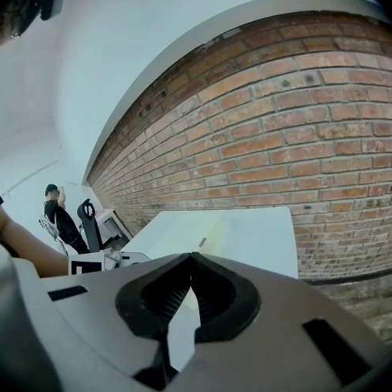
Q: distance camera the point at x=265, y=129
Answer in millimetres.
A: roughly 349 millimetres
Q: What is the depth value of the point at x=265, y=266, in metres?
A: roughly 0.281 metres
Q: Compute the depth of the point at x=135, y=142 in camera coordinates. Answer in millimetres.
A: roughly 673 millimetres
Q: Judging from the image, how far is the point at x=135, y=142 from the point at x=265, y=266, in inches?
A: roughly 35.2 inches
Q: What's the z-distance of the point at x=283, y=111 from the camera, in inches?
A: roughly 11.3 inches
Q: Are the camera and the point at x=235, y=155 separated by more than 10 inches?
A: yes
